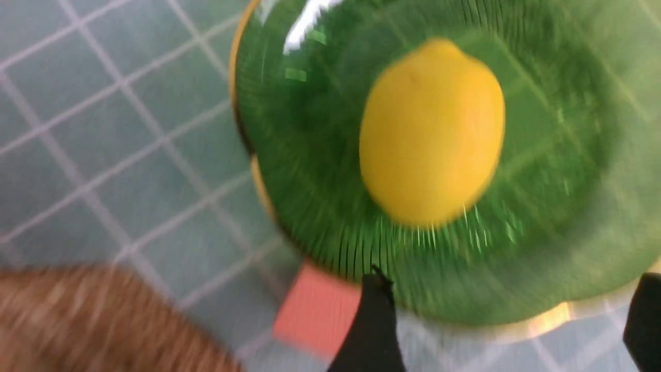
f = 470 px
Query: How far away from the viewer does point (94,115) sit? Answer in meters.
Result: 0.254 meters.
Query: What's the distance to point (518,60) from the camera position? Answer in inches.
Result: 11.2 inches.
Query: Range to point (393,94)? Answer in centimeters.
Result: 20.5 centimeters.
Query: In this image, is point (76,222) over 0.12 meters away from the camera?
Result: Yes.
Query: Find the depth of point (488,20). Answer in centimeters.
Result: 28.5 centimeters.
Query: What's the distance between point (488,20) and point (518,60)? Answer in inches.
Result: 1.2 inches.
